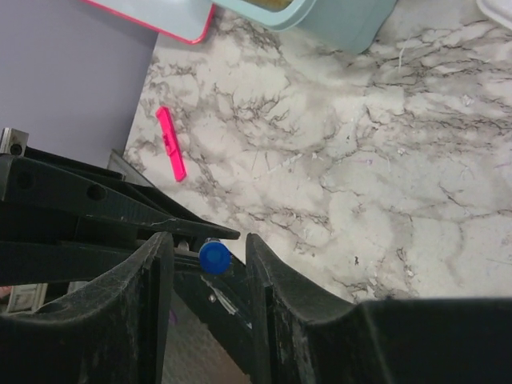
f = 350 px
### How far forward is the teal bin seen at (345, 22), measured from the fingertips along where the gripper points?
About 25.1 cm.

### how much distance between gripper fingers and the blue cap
The fingertips are 0.7 cm from the blue cap.

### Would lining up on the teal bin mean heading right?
yes

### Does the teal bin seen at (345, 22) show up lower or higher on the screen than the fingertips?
In the picture, the teal bin seen at (345, 22) appears higher than the fingertips.

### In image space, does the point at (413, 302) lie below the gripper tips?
Yes.

